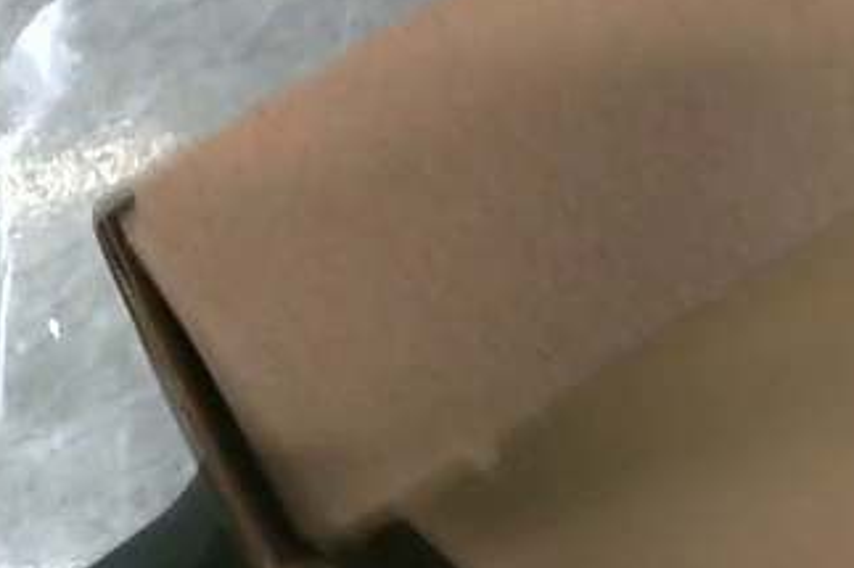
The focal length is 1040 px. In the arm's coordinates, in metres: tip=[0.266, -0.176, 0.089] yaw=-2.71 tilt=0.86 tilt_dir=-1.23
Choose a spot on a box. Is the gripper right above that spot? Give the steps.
Box: at (720, 270)
Where the gripper would land: (301, 451)
Offset right in the picture: about 0.049 m
Offset up in the picture: about 0.026 m
Picture right, in the arm's axes = (cos(yaw), sin(yaw)) = (cos(-2.71), sin(-2.71)) = (-0.908, -0.418)
Picture up, in the arm's axes = (-sin(yaw), cos(yaw)) = (0.418, -0.908)
Move = offset right * picture right + offset up * picture up = 0.049 * (-0.908, -0.418) + 0.026 * (0.418, -0.908) = (-0.034, -0.044) m
Goal = tip + move = (0.266, -0.176) + (-0.034, -0.044) = (0.232, -0.220) m
Distance to move = sqrt((-0.034)^2 + (-0.044)^2) = 0.056 m
Lined up (within 0.02 m)? 0.056 >= 0.02, so no
